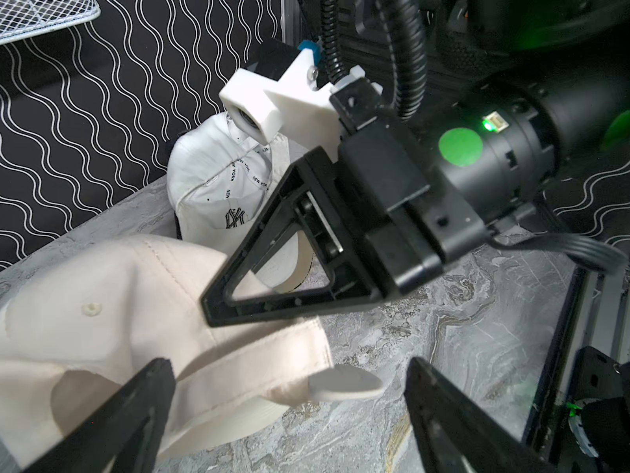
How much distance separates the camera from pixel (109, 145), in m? Roughly 0.46 m
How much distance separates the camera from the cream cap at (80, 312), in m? Roughly 0.12 m
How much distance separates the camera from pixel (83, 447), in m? Roughly 0.06 m
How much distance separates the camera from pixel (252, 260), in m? Roughly 0.12 m
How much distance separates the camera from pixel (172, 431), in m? Roughly 0.11 m
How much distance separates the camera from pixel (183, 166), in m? Roughly 0.32 m
